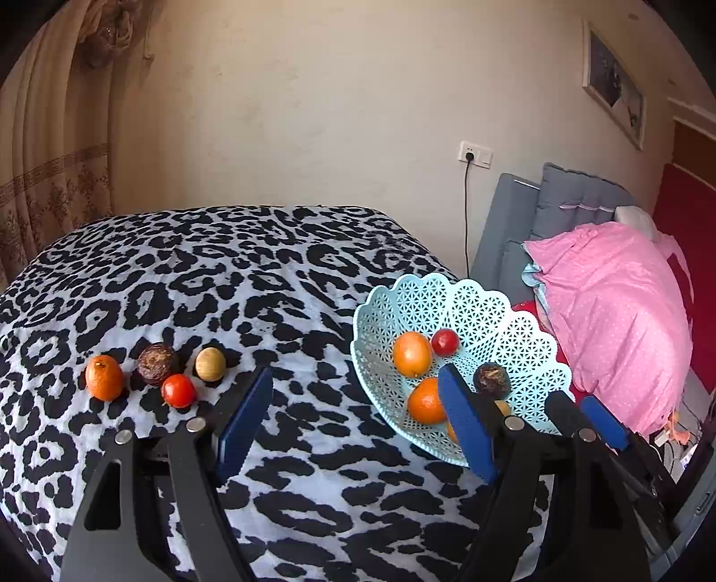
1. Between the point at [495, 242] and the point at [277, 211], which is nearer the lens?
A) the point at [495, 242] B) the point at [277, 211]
B
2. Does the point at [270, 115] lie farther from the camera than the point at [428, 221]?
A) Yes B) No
B
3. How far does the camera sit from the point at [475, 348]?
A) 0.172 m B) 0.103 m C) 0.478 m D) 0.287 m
D
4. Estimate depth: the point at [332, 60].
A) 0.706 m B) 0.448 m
A
